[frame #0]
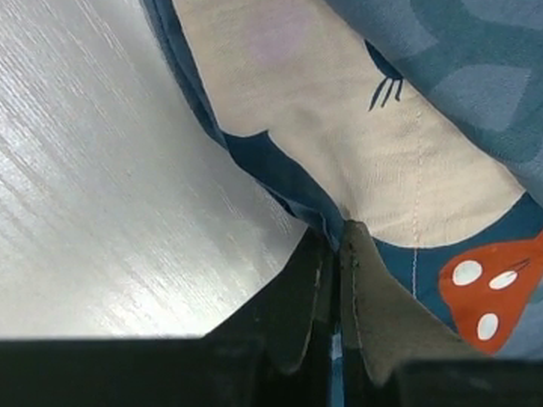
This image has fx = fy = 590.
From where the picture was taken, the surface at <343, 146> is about 12.8 centimetres away.
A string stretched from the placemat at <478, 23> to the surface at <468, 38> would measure 0.4 centimetres.
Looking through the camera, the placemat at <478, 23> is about 11.2 centimetres away.
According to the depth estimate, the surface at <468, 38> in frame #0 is 11.3 centimetres from the camera.
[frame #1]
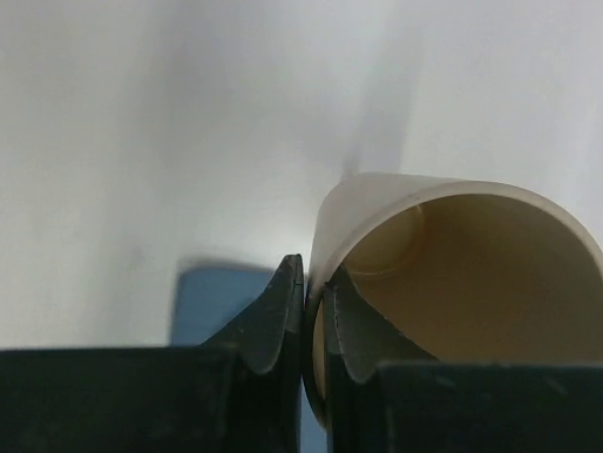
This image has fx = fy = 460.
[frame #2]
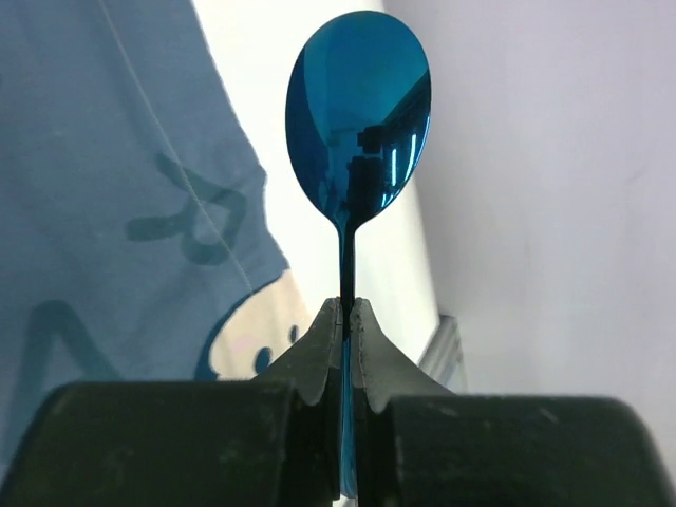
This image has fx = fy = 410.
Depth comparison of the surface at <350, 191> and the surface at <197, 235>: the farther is the surface at <197, 235>.
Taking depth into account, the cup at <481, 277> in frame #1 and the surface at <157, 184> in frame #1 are 18.2 centimetres apart.
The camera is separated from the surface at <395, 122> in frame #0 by 12.8 centimetres.
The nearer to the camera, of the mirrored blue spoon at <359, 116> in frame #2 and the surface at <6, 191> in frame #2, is the mirrored blue spoon at <359, 116> in frame #2.
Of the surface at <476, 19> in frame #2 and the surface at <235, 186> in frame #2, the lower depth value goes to the surface at <235, 186> in frame #2.
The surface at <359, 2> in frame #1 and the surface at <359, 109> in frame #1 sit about 6.3 centimetres from each other.
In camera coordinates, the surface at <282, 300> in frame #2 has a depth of 27.6 centimetres.
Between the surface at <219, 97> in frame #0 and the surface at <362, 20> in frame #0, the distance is 3.1 centimetres.
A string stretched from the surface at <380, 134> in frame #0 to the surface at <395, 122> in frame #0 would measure 0.4 centimetres.
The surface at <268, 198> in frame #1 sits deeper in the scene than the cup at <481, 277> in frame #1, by 10.4 centimetres.
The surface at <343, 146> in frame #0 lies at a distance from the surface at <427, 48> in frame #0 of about 2.8 centimetres.
